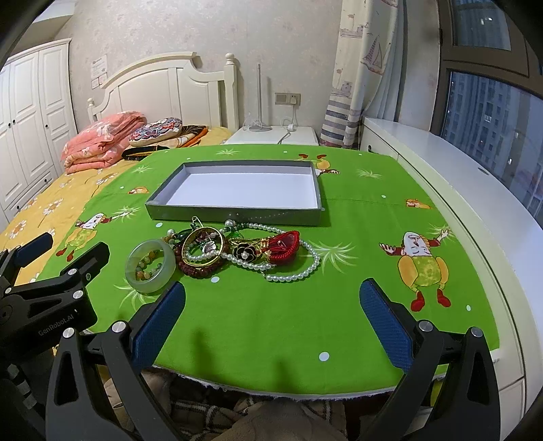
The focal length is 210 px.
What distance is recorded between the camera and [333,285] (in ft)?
0.768

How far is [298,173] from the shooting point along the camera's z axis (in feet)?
1.435

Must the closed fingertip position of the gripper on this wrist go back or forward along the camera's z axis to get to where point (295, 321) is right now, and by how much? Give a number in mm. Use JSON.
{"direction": "forward", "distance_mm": 72}

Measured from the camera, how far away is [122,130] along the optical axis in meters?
1.111

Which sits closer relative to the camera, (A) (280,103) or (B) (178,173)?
(B) (178,173)

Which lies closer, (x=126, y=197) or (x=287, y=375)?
(x=287, y=375)

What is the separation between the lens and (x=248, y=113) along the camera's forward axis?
1343 mm

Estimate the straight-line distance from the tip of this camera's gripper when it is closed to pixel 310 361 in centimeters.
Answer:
10.8

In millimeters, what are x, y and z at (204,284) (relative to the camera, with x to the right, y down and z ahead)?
(-83, 73, 237)

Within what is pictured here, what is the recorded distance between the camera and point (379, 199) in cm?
37.2

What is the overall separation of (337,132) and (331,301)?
3.440 feet

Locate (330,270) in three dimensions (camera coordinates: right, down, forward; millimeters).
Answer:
(71, 57, 252)

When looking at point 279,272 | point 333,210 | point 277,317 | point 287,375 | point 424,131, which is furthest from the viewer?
point 424,131

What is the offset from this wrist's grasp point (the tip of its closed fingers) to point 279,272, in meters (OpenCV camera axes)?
(0.007, 0.022, 0.122)

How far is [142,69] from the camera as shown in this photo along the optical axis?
1.052 metres

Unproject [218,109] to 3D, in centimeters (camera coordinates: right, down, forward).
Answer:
(-38.7, -81.8, 129.8)

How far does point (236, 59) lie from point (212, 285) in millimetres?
1482

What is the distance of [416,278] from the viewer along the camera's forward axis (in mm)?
230

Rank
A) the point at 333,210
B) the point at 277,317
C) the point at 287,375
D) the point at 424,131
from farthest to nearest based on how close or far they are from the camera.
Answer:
the point at 424,131 > the point at 333,210 > the point at 277,317 > the point at 287,375

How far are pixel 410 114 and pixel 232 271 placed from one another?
109.1 cm

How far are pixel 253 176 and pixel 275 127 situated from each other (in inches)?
42.41

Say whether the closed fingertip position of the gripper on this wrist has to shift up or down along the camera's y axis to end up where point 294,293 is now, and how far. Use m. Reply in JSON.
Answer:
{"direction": "down", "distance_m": 0.042}

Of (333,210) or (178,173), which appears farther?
(178,173)

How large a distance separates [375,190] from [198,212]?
34.5 cm

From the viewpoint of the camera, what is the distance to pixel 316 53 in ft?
3.344

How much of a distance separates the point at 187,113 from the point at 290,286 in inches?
61.83

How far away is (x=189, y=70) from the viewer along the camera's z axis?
1.106 meters
